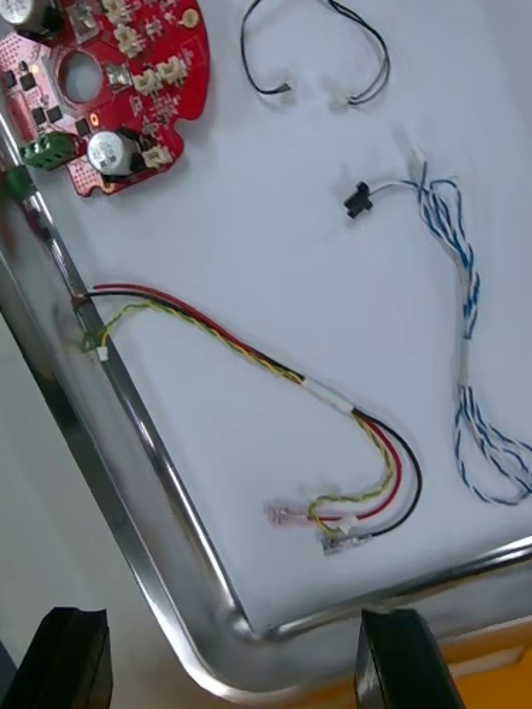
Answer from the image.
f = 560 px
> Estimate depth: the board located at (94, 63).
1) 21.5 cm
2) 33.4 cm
1
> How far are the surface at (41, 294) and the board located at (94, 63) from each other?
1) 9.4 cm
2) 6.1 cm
1
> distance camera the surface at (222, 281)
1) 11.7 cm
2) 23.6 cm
2
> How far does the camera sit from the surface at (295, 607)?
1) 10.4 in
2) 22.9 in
1
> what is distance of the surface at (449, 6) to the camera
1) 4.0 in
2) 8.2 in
2
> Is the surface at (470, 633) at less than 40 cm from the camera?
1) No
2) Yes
2
